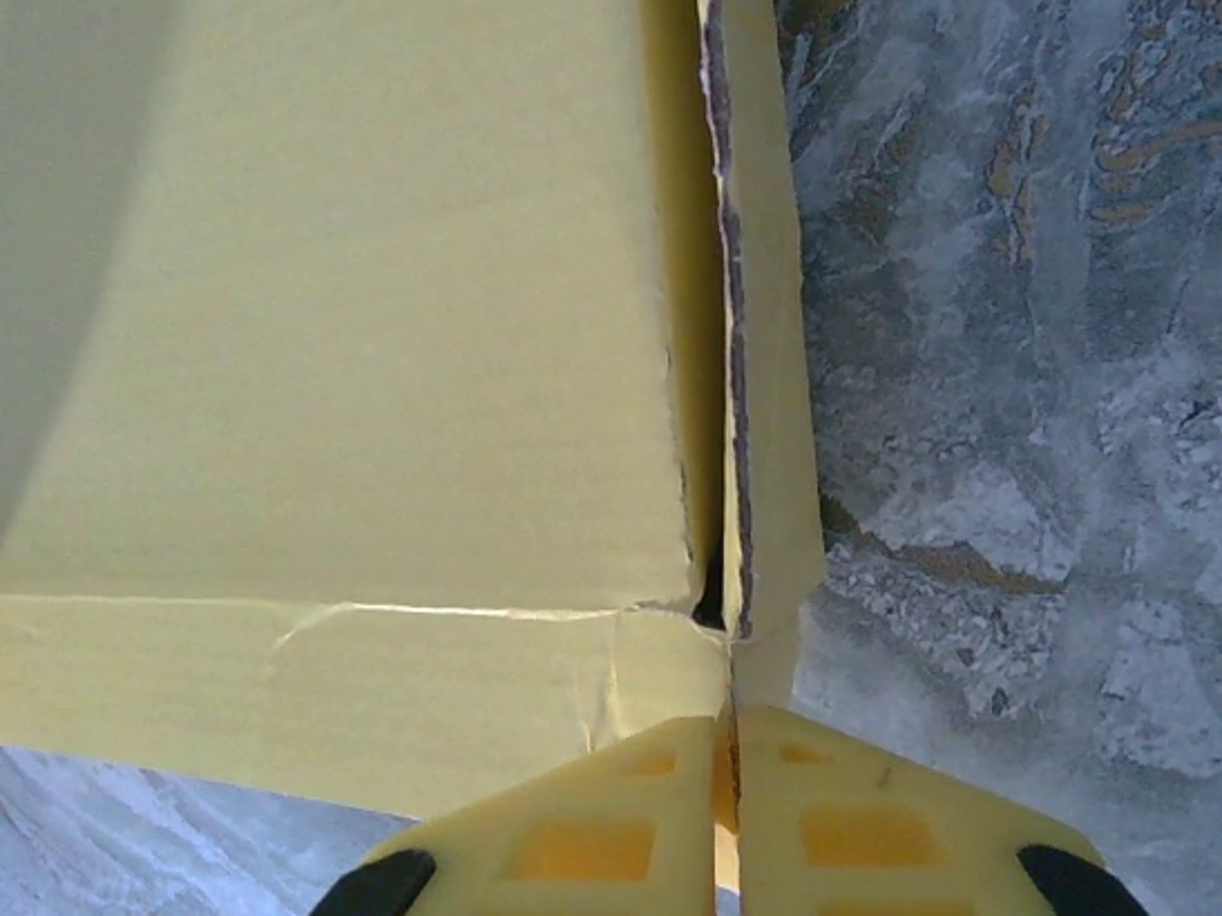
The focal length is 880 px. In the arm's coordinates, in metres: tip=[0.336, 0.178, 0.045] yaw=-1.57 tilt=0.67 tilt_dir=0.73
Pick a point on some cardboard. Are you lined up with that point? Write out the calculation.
Cardboard: pixel (405, 392)
Going straight down, the gripper lands at: (826, 689)
Gap right in the image ≈ -0.056 m
Gap up in the image ≈ 0.043 m
Image right, in the arm's axes = (cos(yaw), sin(yaw)) = (cos(-1.57), sin(-1.57)) = (0.001, -1.000)
Image up, in the arm's axes = (-sin(yaw), cos(yaw)) = (1.000, 0.001)
Move = gap right × image right + gap up × image up = -0.056 × (0.001, -1.000) + 0.043 × (1.000, 0.001) = (0.043, 0.056) m
Target = tip + move = (0.336, 0.178) + (0.043, 0.056) = (0.379, 0.234) m
Distance to move = √(0.043² + 0.056²) = 0.071 m
Lined up (within 0.02 m)? 0.071 ≥ 0.02, so no
